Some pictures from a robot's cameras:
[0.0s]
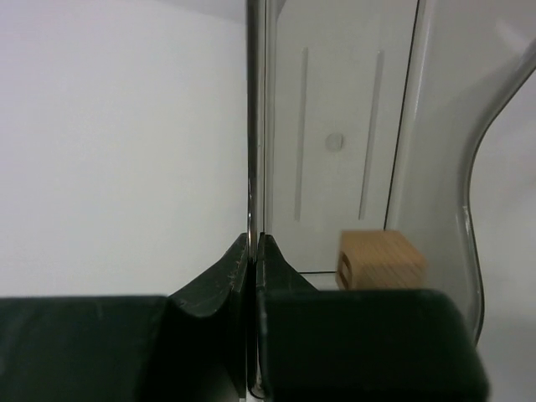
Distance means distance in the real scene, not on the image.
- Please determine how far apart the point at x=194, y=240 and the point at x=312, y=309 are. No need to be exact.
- approx. 624 millimeters
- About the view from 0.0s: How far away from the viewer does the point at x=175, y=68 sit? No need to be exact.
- approx. 692 millimeters
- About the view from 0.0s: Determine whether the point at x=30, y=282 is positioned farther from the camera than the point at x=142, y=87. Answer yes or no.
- no
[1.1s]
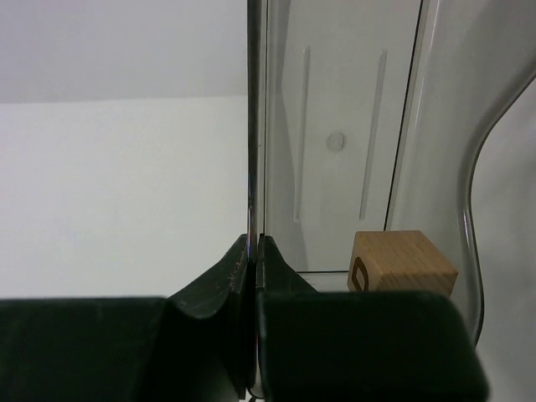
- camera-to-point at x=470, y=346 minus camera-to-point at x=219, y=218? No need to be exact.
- approx. -712 millimeters
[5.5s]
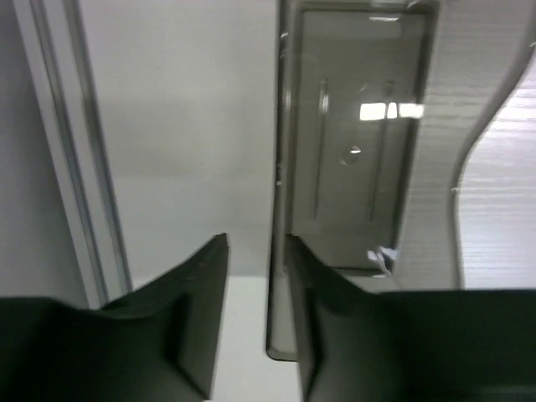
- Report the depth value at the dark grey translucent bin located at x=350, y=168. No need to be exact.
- approx. 175 millimeters
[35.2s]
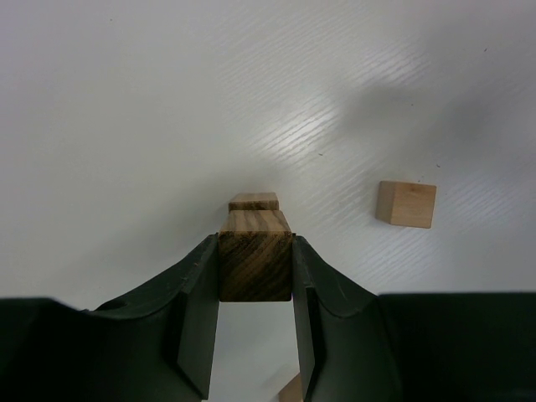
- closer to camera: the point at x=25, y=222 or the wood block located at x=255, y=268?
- the wood block located at x=255, y=268
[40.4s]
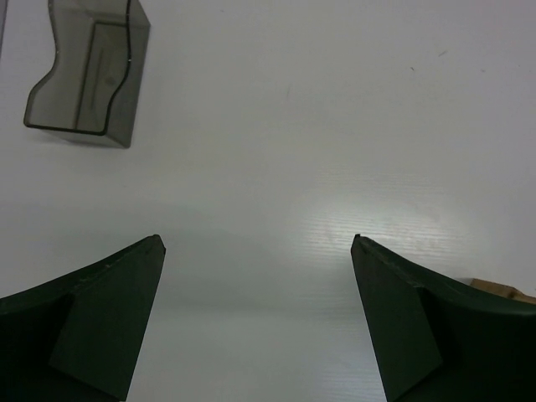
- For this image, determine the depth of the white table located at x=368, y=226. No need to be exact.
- approx. 364 millimeters
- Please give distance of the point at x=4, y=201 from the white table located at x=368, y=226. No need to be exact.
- approx. 407 millimeters
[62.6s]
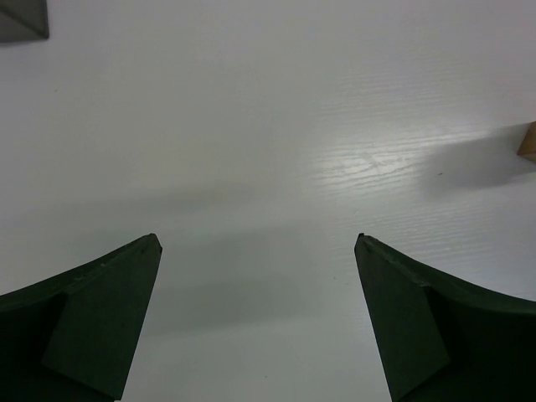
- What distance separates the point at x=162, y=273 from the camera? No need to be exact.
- approx. 282 millimeters
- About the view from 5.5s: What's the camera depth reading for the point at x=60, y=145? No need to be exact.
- approx. 180 millimeters
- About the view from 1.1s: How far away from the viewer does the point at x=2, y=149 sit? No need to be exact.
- approx. 764 millimeters
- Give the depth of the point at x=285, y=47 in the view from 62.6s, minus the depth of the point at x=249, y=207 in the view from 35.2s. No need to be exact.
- 84 millimeters
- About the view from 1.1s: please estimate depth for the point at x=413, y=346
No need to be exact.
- approx. 31 millimeters
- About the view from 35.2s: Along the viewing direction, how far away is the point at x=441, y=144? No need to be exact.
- approx. 247 millimeters
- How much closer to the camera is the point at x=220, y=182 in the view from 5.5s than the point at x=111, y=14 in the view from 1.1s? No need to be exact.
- 471 millimeters
